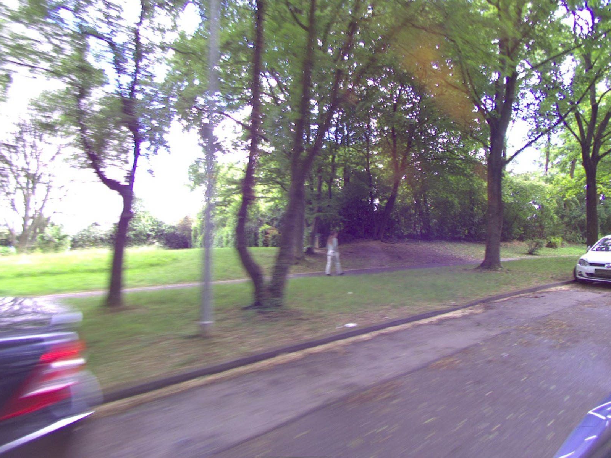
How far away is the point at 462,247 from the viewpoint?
25.6 metres

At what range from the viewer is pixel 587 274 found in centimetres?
1114

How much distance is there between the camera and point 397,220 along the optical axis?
27484 mm

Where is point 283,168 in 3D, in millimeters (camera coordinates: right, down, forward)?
(-1274, -3321, 21716)

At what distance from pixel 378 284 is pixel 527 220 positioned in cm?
2908

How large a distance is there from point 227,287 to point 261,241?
1707 cm

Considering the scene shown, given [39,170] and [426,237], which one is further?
[426,237]

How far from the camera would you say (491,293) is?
8.69m

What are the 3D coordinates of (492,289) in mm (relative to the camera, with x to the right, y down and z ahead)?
(4608, 1428, 9461)

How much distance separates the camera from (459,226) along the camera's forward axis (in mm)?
29572

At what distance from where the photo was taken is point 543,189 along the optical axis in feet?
92.5

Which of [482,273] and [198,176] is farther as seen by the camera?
[198,176]

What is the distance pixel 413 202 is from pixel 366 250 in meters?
11.1

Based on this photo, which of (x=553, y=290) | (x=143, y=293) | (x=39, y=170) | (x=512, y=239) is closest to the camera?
(x=39, y=170)

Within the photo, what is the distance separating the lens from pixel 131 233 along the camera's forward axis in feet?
22.4

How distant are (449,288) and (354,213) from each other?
19.1 meters

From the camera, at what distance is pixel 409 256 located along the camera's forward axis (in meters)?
21.0

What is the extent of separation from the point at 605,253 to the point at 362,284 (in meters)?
7.15

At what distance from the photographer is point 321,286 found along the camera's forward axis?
9.04 metres

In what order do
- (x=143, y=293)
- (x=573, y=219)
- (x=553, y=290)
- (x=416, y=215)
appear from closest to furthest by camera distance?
(x=143, y=293), (x=553, y=290), (x=416, y=215), (x=573, y=219)

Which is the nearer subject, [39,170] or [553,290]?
[39,170]

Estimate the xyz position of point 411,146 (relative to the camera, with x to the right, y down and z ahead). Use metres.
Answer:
(7.06, -5.34, 25.53)

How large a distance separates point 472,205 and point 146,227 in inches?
1386
